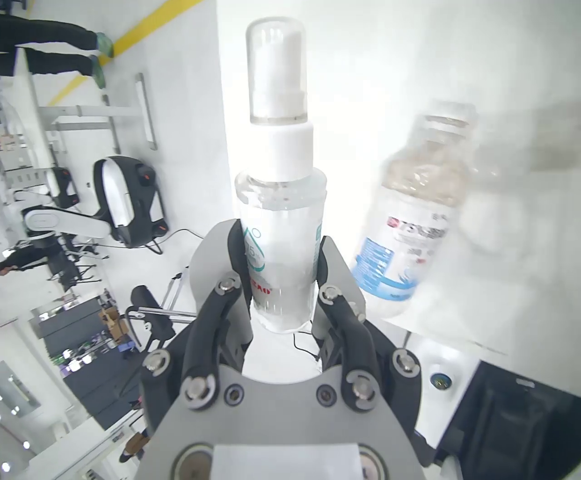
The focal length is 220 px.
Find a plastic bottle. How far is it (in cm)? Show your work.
Location: (411, 219)
Opposite edges: (378, 190), (450, 224)
Span in pixels = √((450 − 378)² + (224 − 190)²) = 80 px
Actual span ≈ 5.7 cm
Distance = focal length × actual span / span in pixels = 220 × 5.7 / 80 = 15.7 cm
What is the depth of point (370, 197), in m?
0.229
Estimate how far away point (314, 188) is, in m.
0.084
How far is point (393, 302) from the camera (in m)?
0.193
